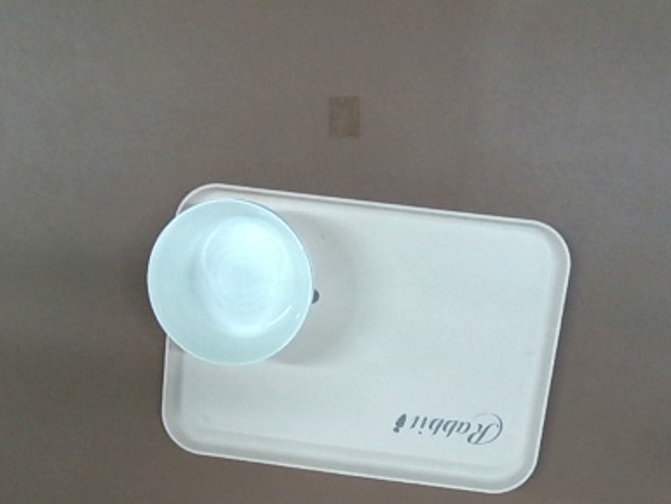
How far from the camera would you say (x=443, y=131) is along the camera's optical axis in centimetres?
52.0

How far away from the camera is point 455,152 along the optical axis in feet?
1.708

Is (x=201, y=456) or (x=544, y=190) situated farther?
(x=201, y=456)

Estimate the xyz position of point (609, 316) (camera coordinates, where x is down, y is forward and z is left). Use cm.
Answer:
(5.1, 52.2, -21.4)

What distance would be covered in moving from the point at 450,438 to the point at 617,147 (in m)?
0.260

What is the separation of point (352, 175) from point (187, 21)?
171mm

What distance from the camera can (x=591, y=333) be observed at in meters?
0.524

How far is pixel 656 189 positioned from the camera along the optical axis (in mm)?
512

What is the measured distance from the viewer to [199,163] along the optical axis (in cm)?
53.6

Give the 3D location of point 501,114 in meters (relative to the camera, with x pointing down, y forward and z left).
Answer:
(-0.103, 0.516, -0.125)

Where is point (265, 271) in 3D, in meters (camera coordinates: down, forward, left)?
(0.015, 0.522, 0.054)

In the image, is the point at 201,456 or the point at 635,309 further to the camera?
the point at 201,456

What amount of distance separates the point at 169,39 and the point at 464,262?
0.928ft

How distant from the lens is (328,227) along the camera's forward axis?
1.741 feet

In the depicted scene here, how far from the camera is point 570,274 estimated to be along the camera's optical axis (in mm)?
521

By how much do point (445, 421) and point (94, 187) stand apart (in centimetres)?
33.7

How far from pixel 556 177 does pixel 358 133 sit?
0.155 m

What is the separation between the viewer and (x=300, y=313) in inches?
19.58

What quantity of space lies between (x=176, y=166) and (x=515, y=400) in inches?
12.81

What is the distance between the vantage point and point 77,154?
0.543 metres
